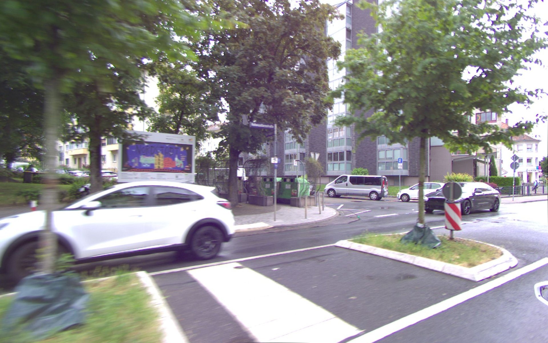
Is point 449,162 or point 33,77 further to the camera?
point 449,162

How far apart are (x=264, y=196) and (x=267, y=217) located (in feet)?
15.6

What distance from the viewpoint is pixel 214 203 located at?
5.72m

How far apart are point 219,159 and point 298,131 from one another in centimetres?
512

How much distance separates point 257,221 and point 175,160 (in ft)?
15.5

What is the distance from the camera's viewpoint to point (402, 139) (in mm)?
5295

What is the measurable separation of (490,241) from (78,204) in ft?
28.9

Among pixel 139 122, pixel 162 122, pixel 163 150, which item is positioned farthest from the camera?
pixel 139 122

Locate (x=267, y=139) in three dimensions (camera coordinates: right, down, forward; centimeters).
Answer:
(-45, -165, 1401)

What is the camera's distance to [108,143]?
1986 inches

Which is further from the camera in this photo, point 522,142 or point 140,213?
point 522,142

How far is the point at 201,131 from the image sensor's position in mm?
20505

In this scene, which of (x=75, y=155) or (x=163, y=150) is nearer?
(x=163, y=150)

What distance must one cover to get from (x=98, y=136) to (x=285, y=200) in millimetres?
10161

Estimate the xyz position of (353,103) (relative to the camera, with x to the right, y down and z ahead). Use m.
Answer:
(1.68, -1.48, 6.15)

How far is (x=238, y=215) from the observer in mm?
6007

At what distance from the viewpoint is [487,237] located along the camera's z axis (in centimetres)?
686

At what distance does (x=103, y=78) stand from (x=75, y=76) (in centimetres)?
33

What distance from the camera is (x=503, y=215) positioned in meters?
10.9

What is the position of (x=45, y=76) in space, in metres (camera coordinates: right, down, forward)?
(-2.19, -0.88, 2.67)

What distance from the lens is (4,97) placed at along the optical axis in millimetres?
16154

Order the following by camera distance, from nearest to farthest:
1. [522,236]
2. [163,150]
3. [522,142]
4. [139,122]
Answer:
[522,236] → [163,150] → [139,122] → [522,142]

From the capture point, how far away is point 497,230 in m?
7.98
